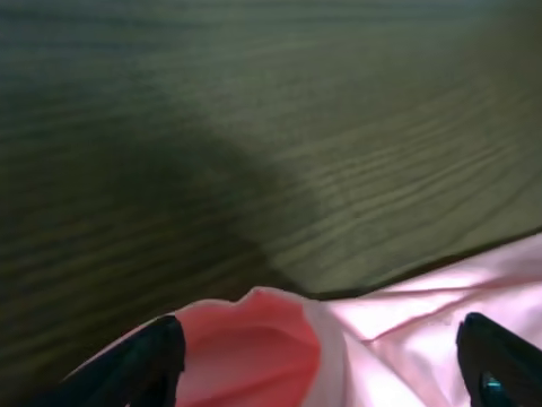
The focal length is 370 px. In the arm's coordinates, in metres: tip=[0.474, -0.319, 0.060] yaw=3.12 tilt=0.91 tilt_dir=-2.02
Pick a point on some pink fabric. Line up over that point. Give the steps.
Pink fabric: at (286, 351)
Spot straight below the gripper: (248, 334)
Offset right in the picture: about 0.015 m
Offset up in the picture: about -0.007 m
Picture right, in the arm's axes = (cos(yaw), sin(yaw)) = (cos(3.12), sin(3.12)) = (-1.000, 0.022)
Picture up, in the arm's axes = (-sin(yaw), cos(yaw)) = (-0.022, -1.000)
Move = offset right * picture right + offset up * picture up = 0.015 * (-1.000, 0.022) + (-0.007) * (-0.022, -1.000) = (-0.015, 0.007) m
New position = tip + move = (0.474, -0.319) + (-0.015, 0.007) = (0.459, -0.312) m
Distance to move = sqrt((-0.015)^2 + 0.007^2) = 0.017 m
Lined up to begin with (within 0.02 m)? 0.017 < 0.02, so yes
